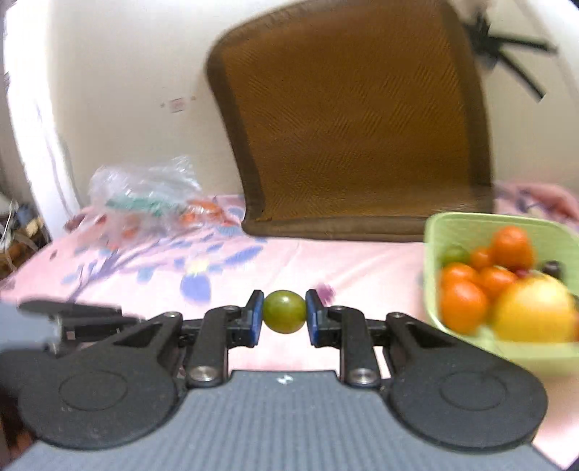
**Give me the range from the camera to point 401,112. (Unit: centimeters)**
30.1

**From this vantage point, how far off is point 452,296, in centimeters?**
16.1

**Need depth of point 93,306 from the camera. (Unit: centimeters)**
16.8

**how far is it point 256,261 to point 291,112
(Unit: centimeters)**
21.4

